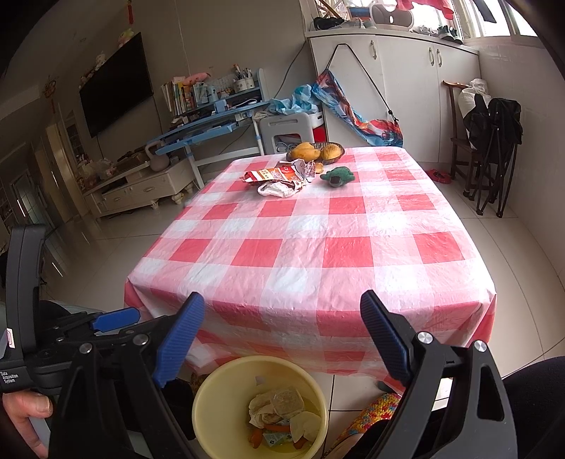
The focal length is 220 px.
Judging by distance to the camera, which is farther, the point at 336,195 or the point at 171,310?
the point at 336,195

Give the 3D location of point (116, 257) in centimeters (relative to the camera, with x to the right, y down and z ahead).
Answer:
(-118.4, 14.5, 120.8)

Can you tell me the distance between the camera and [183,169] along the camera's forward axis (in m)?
1.554

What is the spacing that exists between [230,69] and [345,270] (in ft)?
5.499

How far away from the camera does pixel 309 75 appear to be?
1.178 metres

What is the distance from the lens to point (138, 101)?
136.2 cm

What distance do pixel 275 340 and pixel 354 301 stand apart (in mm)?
121

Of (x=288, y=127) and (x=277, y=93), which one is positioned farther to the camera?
(x=277, y=93)

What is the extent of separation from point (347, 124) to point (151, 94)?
1645mm

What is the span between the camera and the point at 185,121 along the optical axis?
134.7 centimetres

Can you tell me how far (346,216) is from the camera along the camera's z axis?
299mm

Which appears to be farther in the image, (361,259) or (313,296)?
(361,259)

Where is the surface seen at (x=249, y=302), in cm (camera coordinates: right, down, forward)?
(-3.4, 6.6, 21.1)

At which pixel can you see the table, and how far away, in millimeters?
[318,247], 258 millimeters

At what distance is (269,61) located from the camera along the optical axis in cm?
115.2

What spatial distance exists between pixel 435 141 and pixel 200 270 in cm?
153.5

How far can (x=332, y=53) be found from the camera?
0.892 m

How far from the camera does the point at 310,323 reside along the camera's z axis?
19.6cm
